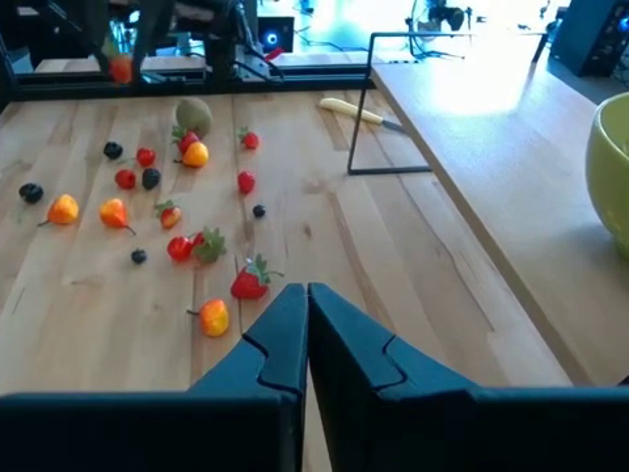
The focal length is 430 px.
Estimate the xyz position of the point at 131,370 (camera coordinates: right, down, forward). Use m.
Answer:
(-0.151, 0.111, 0.338)

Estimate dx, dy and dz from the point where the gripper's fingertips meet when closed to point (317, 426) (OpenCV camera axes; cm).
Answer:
(0.3, 12.5, 21.2)

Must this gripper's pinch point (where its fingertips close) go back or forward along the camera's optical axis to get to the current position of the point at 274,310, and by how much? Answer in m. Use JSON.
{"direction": "back", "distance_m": 0.022}

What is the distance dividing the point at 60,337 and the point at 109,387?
0.238ft

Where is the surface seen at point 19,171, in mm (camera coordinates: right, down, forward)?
(-392, -86, 525)

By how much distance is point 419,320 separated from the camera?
1.329 ft

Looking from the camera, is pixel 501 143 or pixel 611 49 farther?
pixel 611 49

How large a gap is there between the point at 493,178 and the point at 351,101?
0.46 metres

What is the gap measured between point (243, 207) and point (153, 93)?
1.153 feet

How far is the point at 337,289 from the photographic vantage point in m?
0.42

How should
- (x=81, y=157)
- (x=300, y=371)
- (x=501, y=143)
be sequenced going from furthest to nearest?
(x=81, y=157), (x=501, y=143), (x=300, y=371)

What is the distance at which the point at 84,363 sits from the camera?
0.34m

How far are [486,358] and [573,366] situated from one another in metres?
0.18

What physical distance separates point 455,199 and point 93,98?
0.65 meters

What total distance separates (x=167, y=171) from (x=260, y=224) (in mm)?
165

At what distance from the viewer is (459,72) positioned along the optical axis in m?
0.48

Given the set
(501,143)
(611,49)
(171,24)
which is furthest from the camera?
(611,49)

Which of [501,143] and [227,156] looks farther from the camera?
[227,156]

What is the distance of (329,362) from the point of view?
0.09m

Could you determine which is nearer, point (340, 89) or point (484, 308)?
point (484, 308)

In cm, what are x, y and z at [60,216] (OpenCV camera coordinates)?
(-28.4, -2.1, 44.9)

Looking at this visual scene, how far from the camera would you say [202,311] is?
0.37m

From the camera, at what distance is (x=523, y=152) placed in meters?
0.36

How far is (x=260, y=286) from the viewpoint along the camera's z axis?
0.39 metres

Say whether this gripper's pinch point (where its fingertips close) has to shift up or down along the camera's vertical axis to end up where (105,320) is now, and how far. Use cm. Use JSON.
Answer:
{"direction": "down", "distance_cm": 5.9}

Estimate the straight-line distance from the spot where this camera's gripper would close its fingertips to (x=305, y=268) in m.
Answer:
0.33

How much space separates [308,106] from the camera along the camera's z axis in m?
0.72
